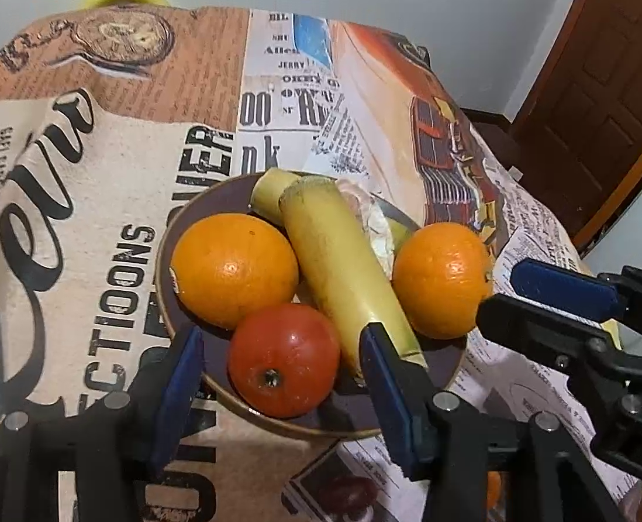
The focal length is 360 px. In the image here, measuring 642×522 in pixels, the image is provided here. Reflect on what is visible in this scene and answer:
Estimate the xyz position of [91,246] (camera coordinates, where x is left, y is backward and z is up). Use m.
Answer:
(0.144, -0.193, 0.007)

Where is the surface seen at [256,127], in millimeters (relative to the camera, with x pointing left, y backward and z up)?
(58, -316, 125)

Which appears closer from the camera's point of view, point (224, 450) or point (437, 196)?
point (224, 450)

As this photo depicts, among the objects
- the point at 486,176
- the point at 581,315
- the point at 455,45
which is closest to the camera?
the point at 581,315

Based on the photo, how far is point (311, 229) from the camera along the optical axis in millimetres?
175

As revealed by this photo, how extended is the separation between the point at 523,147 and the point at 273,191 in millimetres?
2210

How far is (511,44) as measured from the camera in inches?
59.23

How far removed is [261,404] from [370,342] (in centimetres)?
5.8

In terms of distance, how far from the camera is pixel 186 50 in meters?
0.343

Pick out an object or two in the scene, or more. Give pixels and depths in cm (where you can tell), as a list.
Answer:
- wooden door [634, 68]
- dark plate [162, 278]: 17.5 cm
- red tomato [283, 360]: 13.2 cm

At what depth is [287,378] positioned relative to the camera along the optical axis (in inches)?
5.19

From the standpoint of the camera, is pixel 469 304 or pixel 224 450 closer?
pixel 224 450

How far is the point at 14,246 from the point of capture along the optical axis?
0.521ft

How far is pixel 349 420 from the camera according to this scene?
0.160 metres

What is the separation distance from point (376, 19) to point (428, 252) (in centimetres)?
138.7

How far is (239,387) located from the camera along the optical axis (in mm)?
138

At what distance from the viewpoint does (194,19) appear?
38.4 centimetres

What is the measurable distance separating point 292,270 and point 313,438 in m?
0.088
